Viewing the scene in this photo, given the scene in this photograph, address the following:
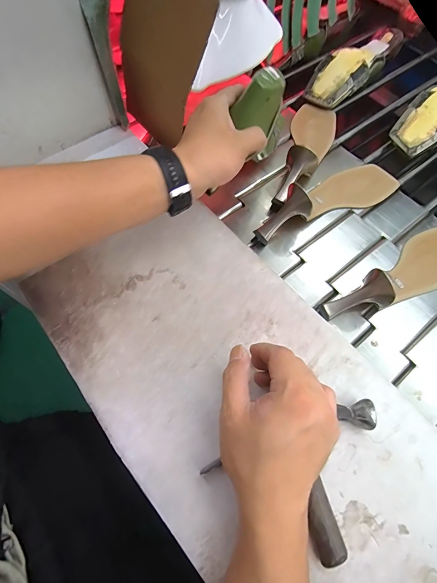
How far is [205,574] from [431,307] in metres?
0.404

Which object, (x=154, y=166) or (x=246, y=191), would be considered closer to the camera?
(x=154, y=166)

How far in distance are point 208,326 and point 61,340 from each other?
0.159 metres

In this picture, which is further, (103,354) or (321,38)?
(321,38)

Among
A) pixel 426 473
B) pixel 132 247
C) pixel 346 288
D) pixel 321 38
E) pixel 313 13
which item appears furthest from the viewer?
pixel 321 38

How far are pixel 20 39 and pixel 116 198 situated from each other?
0.713ft

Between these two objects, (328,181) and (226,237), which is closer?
(226,237)

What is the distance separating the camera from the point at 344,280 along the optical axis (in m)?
0.447

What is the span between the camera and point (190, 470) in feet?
0.979

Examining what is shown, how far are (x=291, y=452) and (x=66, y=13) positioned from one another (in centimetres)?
48.3

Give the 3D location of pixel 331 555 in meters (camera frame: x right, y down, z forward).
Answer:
(0.092, 0.215, 0.259)

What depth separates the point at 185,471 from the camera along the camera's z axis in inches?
11.74

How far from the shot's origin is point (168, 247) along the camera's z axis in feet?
1.287

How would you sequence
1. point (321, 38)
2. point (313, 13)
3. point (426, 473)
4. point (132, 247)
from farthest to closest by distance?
1. point (321, 38)
2. point (313, 13)
3. point (132, 247)
4. point (426, 473)

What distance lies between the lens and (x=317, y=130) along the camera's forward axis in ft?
1.881

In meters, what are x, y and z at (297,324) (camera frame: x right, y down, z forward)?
(0.089, 0.037, 0.358)

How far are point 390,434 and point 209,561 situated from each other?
0.661 feet

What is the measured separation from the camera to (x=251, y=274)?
38.3cm

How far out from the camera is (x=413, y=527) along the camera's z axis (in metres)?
0.281

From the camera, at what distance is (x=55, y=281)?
1.209 ft

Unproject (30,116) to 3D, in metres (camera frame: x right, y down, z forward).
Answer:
(-0.233, -0.216, 0.393)

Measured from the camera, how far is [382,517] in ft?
0.933

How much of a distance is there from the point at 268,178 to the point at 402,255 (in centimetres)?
23.7
